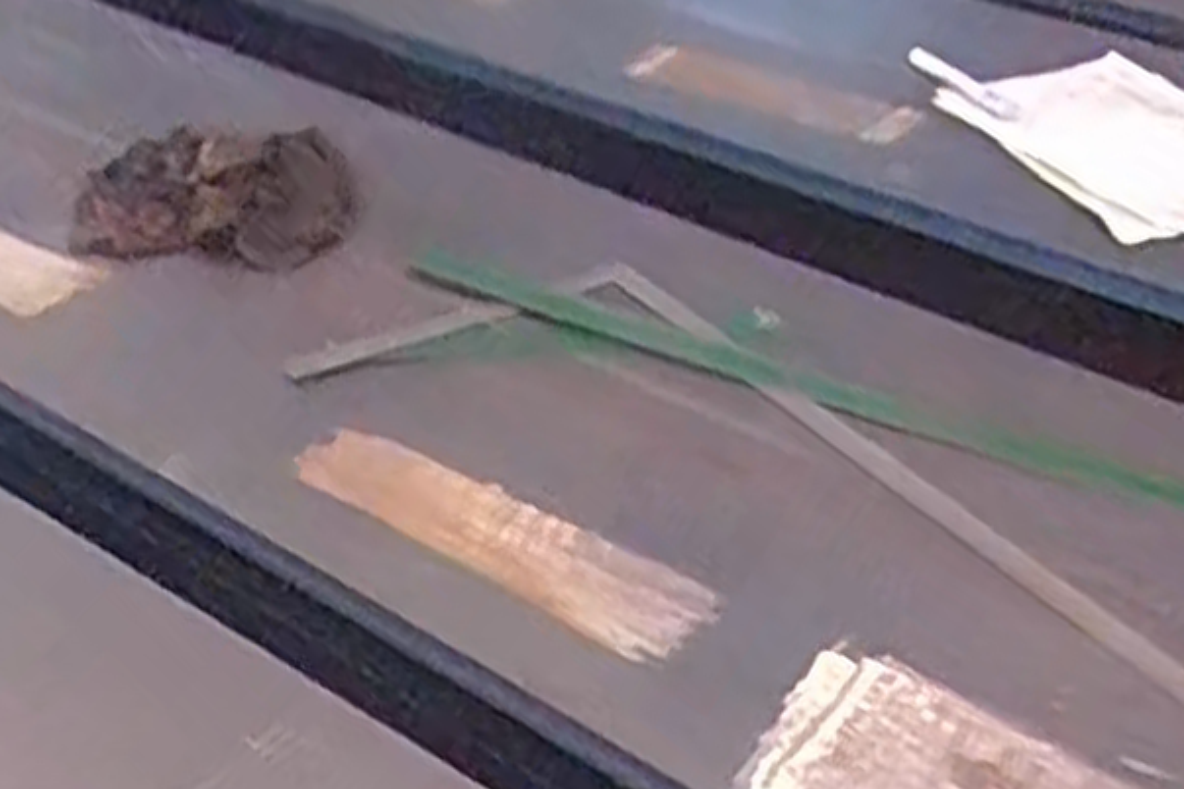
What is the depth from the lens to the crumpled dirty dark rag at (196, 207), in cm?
108.1
